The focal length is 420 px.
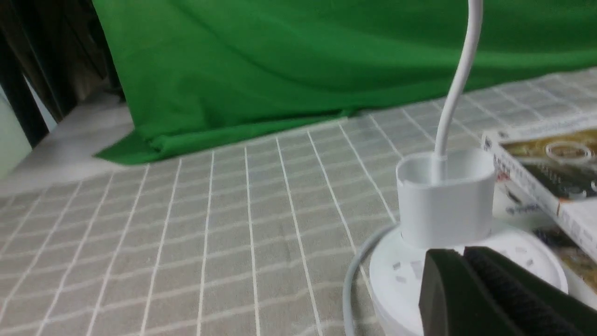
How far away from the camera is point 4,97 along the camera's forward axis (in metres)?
1.034

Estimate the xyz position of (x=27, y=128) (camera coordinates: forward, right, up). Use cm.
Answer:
(107.5, -69.4, 11.3)

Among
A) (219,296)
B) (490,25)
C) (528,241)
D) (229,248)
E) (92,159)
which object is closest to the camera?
(528,241)

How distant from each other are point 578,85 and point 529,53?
0.082 meters

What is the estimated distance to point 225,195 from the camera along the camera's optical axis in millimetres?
514

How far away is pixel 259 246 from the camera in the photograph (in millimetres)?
415

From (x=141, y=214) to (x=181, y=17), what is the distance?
0.294 meters

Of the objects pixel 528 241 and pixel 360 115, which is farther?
pixel 360 115

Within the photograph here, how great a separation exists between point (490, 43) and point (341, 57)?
0.716 ft

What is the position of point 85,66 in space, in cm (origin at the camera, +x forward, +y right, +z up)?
(121.5, -61.8, 30.5)

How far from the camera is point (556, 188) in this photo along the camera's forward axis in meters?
0.342

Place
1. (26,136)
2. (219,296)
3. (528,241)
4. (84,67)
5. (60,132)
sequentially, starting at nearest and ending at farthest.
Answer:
(528,241) < (219,296) < (60,132) < (26,136) < (84,67)

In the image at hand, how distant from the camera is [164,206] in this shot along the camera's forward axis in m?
0.519

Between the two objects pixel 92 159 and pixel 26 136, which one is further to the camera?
pixel 26 136

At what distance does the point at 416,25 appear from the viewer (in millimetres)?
620

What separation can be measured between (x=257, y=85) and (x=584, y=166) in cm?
44.9

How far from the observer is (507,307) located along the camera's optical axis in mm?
92

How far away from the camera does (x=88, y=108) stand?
97.0cm

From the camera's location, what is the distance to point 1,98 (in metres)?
1.027

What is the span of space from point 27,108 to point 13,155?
12.7 centimetres

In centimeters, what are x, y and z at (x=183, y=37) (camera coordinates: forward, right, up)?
(62.5, -17.3, 20.1)

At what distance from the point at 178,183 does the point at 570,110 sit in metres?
0.513

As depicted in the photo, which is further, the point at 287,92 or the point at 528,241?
the point at 287,92
